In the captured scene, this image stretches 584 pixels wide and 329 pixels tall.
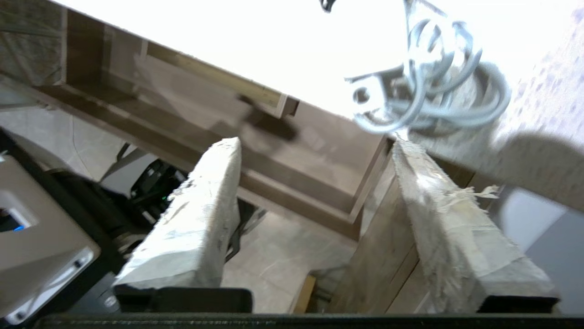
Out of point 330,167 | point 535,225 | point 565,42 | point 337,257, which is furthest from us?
point 337,257

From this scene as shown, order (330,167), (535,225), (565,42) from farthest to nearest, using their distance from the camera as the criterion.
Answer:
(330,167)
(535,225)
(565,42)

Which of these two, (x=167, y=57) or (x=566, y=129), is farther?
(x=167, y=57)

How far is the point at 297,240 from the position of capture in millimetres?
1206

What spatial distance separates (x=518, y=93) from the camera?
6.89 inches

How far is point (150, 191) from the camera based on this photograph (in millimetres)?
1034

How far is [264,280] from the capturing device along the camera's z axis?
4.197 ft

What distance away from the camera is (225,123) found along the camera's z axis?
0.869 meters

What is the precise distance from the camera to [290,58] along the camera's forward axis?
207mm

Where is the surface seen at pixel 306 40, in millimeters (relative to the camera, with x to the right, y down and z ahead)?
(9, -87, 201)

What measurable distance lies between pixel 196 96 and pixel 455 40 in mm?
812

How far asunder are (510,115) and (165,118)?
0.895 meters

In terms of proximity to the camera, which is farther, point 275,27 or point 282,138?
point 282,138

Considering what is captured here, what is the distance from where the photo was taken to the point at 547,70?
0.544 feet

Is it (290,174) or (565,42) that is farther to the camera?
(290,174)

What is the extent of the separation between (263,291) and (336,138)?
855mm

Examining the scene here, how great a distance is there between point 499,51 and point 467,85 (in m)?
0.024

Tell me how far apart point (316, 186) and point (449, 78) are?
64.9cm

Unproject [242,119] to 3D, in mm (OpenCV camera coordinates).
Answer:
(-150, -139, 848)

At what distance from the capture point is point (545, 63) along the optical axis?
0.542 ft

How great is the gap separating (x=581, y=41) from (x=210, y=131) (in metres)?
0.846

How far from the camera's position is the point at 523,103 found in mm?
176

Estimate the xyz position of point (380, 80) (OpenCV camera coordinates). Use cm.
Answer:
(5.8, -5.8, 19.3)
